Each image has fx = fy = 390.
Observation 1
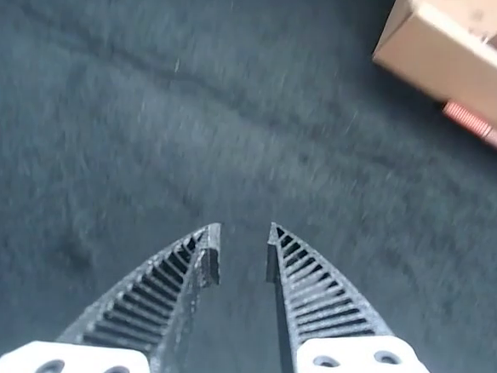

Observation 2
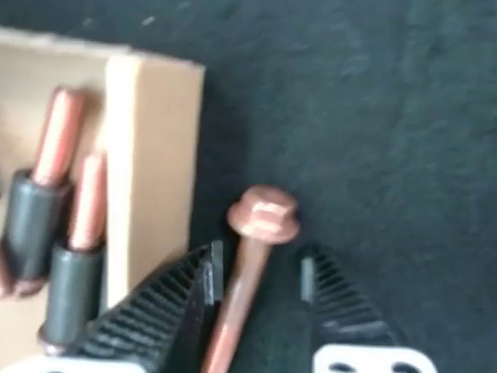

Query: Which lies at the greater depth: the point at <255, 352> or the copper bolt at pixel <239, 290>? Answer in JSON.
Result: {"estimate": "point at <255, 352>"}
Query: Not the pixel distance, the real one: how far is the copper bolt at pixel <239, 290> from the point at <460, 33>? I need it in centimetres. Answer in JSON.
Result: {"estimate_cm": 9.9}
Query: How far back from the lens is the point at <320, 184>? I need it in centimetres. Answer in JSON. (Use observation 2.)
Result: {"estimate_cm": 12.4}
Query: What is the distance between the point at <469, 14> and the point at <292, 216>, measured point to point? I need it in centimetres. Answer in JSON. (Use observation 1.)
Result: {"estimate_cm": 18.5}
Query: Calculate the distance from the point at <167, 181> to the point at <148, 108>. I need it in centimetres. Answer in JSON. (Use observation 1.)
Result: {"estimate_cm": 3.4}
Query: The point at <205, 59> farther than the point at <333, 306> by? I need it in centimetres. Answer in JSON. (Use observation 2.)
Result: {"estimate_cm": 2.2}
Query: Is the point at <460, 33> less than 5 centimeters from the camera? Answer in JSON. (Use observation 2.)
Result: {"estimate": false}
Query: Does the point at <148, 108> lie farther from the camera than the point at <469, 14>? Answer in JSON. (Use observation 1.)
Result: {"estimate": false}
